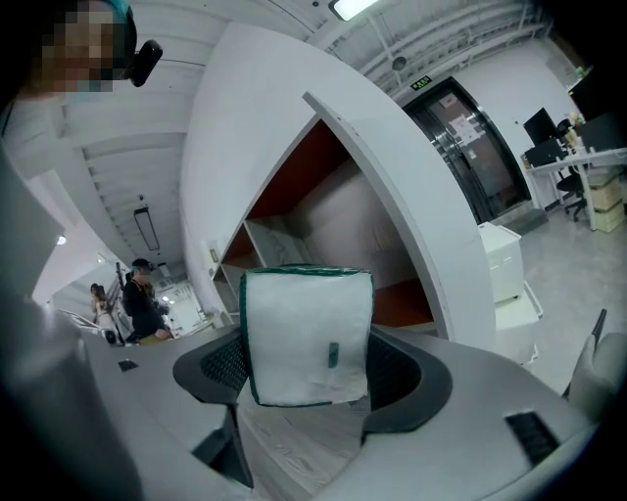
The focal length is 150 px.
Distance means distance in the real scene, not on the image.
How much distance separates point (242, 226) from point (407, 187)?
0.350 meters

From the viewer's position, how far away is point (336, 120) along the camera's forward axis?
132 mm

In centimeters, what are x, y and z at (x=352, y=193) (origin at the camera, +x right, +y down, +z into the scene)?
(7.7, -11.4, 27.8)

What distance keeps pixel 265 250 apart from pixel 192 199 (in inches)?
56.05

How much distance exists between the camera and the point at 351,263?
0.326 m

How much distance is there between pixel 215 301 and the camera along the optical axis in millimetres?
1535

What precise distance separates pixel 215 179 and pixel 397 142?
2.805ft

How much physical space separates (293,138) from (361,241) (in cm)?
30.2

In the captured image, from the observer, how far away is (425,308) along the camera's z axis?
161 mm

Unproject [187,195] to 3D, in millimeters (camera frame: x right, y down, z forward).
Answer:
(-1370, -603, 1273)

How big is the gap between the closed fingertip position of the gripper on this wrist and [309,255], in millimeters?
286

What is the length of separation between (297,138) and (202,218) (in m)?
1.210

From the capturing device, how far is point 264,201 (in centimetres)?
27.4

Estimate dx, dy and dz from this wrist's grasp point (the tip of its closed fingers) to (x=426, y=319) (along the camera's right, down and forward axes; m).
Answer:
(0.144, 0.030, 0.037)

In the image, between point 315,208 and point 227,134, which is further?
point 227,134

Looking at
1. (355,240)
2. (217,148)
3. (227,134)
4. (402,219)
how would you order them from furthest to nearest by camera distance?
1. (217,148)
2. (227,134)
3. (355,240)
4. (402,219)

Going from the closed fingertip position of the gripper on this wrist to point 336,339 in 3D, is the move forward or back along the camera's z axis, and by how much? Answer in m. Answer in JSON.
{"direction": "back", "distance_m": 0.025}

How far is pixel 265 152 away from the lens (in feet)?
1.271

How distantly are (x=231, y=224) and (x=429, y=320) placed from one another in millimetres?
766

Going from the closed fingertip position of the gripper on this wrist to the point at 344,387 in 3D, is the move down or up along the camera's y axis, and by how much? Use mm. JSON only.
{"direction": "down", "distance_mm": 44}

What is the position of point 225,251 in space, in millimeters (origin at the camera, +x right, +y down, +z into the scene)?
(-282, 5, 437)

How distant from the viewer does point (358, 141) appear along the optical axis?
15.6cm

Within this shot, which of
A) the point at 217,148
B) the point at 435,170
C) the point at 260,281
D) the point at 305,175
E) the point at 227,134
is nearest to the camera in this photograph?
the point at 260,281

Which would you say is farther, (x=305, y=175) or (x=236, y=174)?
(x=236, y=174)

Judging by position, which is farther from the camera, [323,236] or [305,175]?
[323,236]

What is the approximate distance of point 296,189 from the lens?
0.294 m

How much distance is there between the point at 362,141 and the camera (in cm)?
20.8
